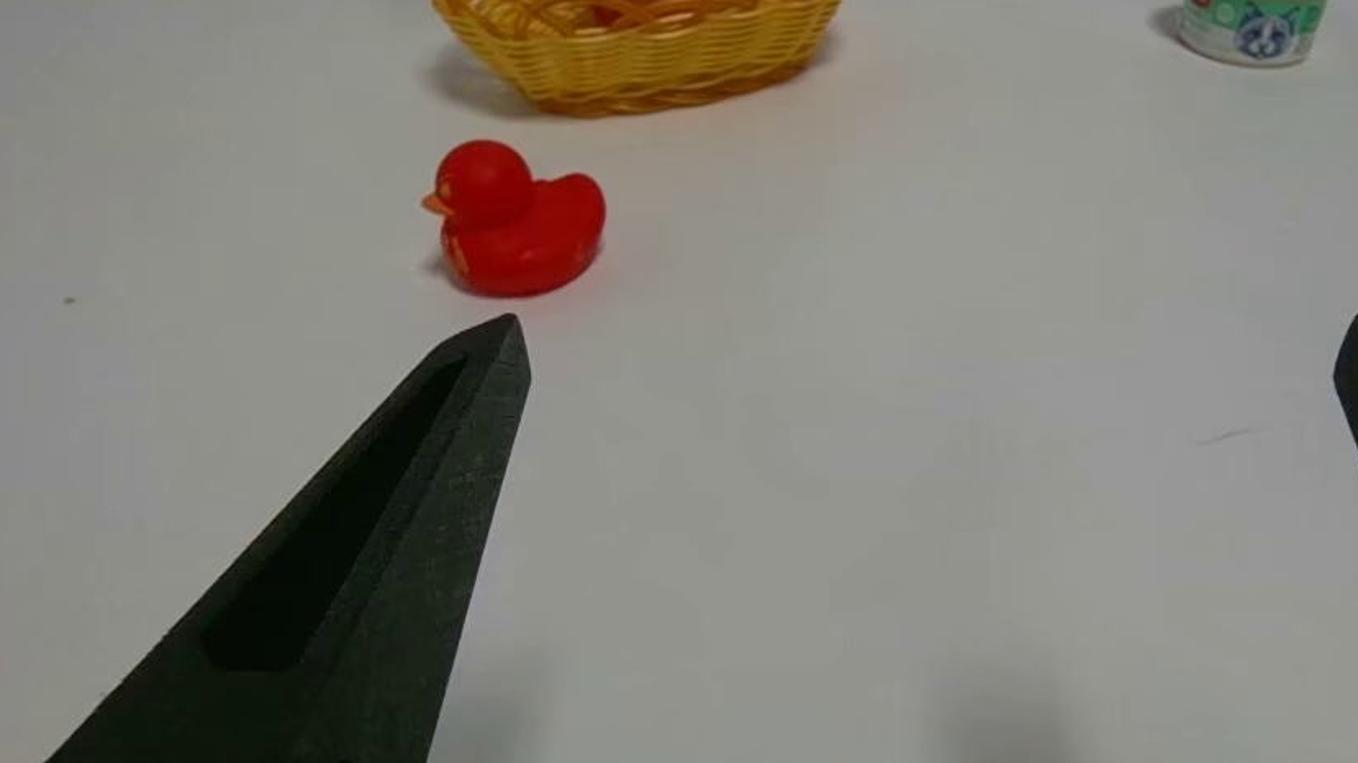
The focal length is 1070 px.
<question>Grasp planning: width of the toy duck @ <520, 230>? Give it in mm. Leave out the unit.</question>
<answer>50</answer>
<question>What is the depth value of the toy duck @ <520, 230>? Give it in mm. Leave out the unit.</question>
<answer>314</answer>
